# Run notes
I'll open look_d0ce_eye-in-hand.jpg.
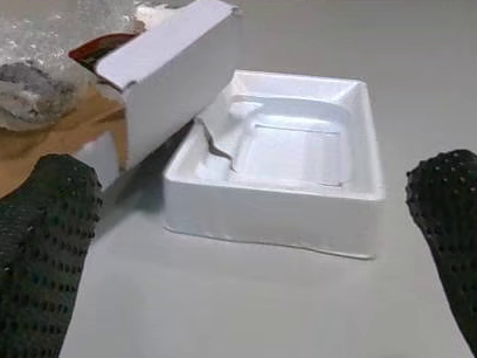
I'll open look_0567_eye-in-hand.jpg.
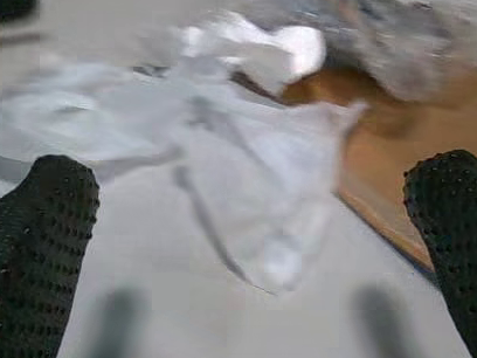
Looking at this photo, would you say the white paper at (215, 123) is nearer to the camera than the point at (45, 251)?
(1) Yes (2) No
(2) No
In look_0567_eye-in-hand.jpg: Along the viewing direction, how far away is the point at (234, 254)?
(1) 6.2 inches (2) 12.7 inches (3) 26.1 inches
(1) 6.2 inches
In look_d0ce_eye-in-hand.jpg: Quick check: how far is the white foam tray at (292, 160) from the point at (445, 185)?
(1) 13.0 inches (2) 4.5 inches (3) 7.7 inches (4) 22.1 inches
(3) 7.7 inches
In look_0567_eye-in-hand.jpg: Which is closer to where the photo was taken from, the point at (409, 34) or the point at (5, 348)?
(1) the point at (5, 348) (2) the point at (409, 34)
(1) the point at (5, 348)
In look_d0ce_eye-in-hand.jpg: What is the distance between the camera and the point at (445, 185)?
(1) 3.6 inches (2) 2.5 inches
(1) 3.6 inches
